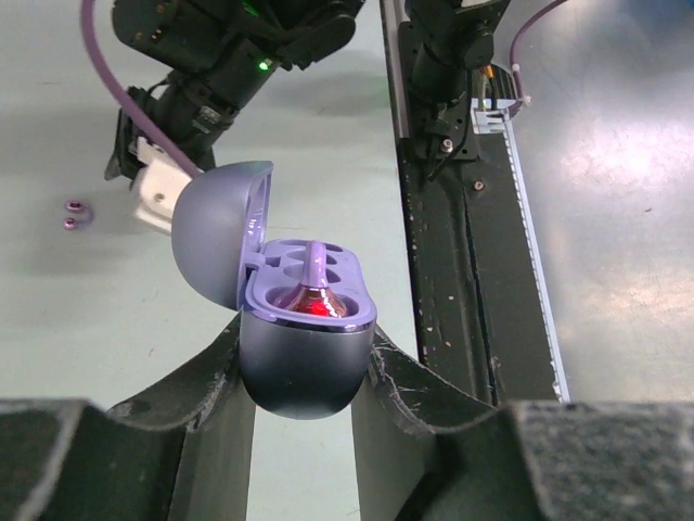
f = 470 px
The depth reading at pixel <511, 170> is 519mm.
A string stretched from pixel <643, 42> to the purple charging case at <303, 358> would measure 720mm.
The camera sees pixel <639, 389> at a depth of 446mm.
